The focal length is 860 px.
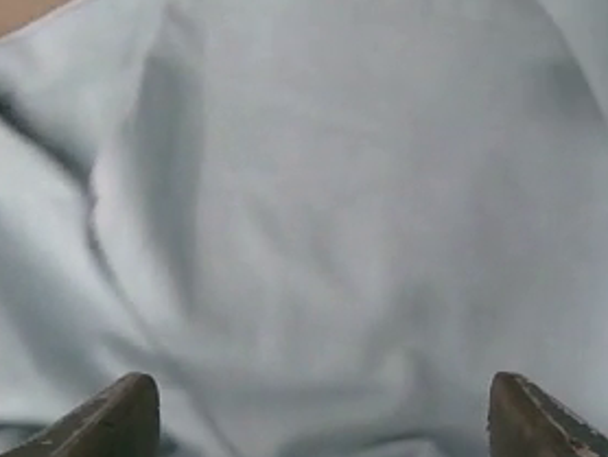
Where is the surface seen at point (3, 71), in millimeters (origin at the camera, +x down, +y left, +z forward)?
(-51, 98, 289)

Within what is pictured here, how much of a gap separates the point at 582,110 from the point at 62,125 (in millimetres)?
162

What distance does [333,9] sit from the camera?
24.4 centimetres

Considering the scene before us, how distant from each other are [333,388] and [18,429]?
0.099 m

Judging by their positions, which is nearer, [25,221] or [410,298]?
[410,298]

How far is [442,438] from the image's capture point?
0.241 m

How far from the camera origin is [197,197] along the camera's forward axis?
0.873 ft

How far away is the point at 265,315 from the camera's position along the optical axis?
0.261 m

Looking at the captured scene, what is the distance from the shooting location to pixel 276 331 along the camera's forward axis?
0.851 ft

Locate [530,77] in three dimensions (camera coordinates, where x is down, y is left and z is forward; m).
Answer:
(-0.040, -0.060, 0.225)

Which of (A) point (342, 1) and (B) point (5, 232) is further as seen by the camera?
(B) point (5, 232)

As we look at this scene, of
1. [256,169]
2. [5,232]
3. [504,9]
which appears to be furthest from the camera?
[5,232]

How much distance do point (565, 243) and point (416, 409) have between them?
0.064 metres

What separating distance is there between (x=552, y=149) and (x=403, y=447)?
3.63 inches

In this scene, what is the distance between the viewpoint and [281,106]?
0.253 m

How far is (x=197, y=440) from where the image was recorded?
25.4 cm

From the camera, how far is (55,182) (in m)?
0.278

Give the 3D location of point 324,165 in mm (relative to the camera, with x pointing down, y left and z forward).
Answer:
(-18, -6, 249)

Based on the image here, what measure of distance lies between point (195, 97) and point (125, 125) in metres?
0.023

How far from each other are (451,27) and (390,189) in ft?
0.154

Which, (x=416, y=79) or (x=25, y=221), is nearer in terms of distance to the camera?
(x=416, y=79)

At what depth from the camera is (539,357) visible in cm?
23.0

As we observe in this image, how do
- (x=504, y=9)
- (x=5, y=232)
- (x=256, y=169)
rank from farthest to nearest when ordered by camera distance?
(x=5, y=232) → (x=256, y=169) → (x=504, y=9)
